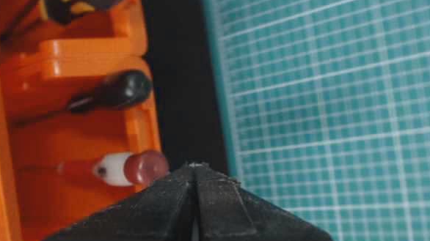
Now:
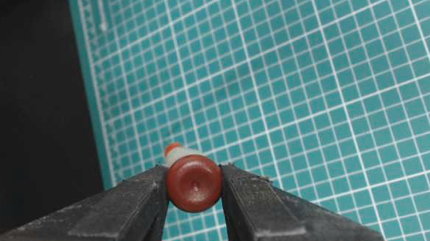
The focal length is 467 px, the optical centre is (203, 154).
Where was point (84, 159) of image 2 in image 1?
[194, 15]
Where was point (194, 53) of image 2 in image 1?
out of view
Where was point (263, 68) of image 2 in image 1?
out of view
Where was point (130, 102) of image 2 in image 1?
out of view
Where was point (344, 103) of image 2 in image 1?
out of view
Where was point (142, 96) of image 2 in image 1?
out of view
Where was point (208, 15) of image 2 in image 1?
out of view
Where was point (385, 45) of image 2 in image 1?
out of view
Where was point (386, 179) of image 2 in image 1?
out of view
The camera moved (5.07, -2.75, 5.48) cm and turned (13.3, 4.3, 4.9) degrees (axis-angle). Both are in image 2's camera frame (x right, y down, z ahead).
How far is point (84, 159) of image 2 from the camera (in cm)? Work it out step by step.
In image 1: (194, 15)
Lens distortion: small
Without the rotation = (194, 15) rotated by (-13.3, -4.3, -4.9) degrees = (153, 129)
Disparity in x = 153 - 84 = 69 px
Pixels from centre = 153 - 203 = -50 px
Depth = (focal length * move right - pixels from centre * move ahead) / disparity = (467 * 5.07 - (-50) * 5.48) / 69 = (2367.69 - (-274)) / 69 = 2641.69 / 69 = 38.3 cm
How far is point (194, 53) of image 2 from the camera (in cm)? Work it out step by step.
In image 1: out of view, so can't triangulate
Estimated depth: about 33.6 cm
